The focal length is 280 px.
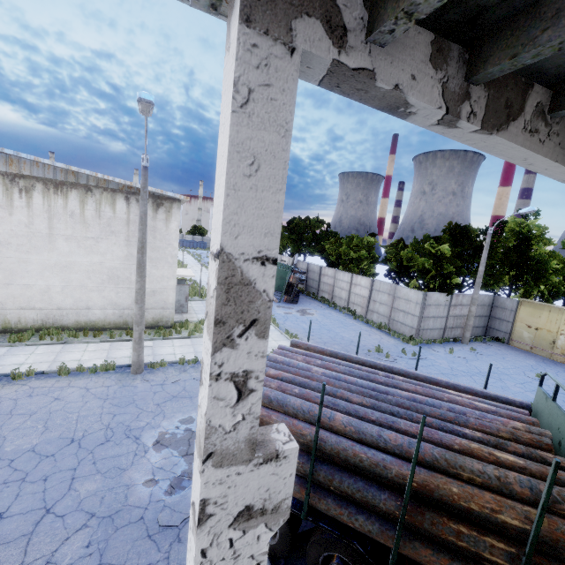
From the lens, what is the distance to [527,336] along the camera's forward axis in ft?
72.3

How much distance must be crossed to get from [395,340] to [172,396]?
16027mm

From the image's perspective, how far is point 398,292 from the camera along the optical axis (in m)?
22.8

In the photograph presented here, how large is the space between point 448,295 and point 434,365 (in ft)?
22.9

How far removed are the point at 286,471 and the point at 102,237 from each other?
55.4ft

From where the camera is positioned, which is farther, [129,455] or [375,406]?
[129,455]

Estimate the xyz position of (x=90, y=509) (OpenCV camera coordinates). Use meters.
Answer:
(-4.31, 5.10, 6.34)

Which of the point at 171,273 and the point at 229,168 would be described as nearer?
the point at 229,168

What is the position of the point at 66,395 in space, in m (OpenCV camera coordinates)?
(-7.80, 4.07, 10.20)

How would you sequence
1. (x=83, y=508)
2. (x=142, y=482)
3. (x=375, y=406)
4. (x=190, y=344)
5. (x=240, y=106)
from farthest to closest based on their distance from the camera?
(x=190, y=344) > (x=142, y=482) > (x=83, y=508) > (x=375, y=406) > (x=240, y=106)

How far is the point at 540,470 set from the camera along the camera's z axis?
158 inches

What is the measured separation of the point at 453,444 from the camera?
14.6 ft

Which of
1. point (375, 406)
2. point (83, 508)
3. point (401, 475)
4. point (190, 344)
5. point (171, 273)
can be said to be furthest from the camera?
point (171, 273)

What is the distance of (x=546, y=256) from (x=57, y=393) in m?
35.4

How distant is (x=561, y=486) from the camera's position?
3871 mm

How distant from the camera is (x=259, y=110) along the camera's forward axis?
1.63 meters

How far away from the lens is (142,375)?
12070mm

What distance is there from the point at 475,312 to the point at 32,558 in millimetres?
27815

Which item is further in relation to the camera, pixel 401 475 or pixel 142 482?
pixel 142 482

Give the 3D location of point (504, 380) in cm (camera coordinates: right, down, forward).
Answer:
(1253, 555, 1594)

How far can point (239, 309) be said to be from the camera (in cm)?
182

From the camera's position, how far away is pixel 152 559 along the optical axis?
5547 millimetres

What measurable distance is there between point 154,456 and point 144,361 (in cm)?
618
